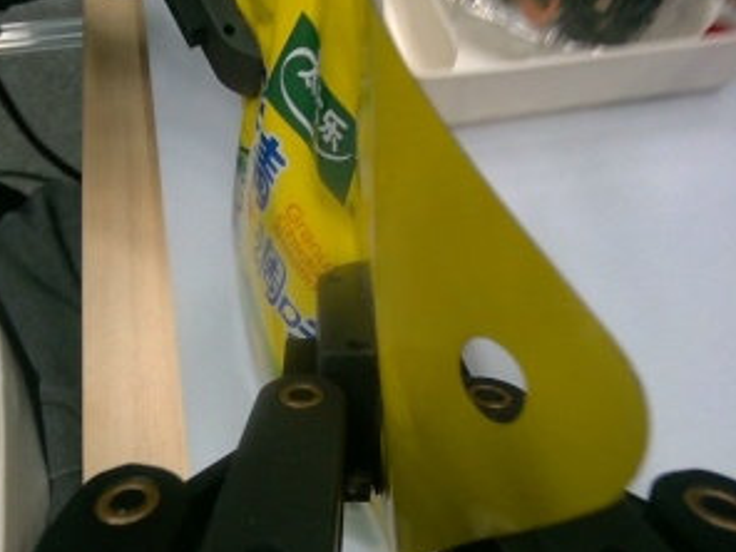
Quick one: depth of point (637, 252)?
0.29 m
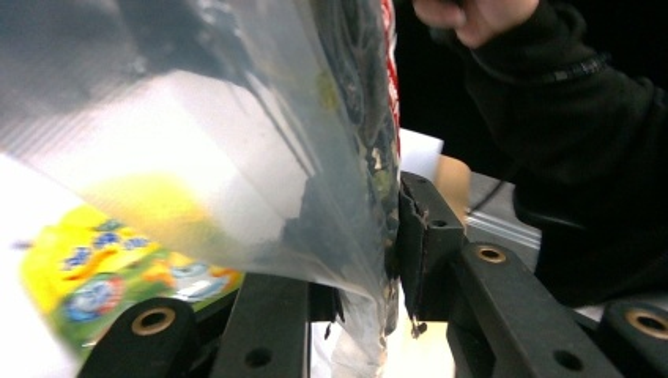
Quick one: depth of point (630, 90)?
0.33 m
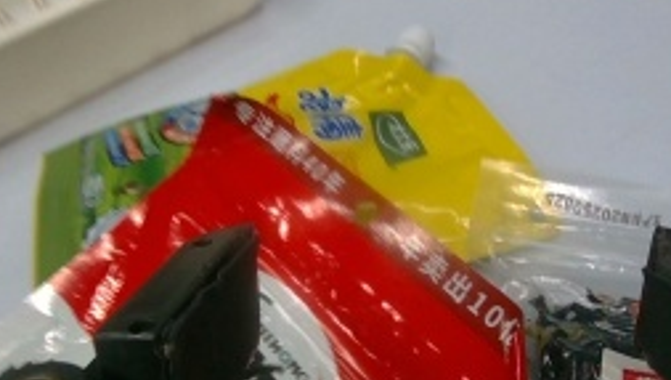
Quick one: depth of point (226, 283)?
0.08 m
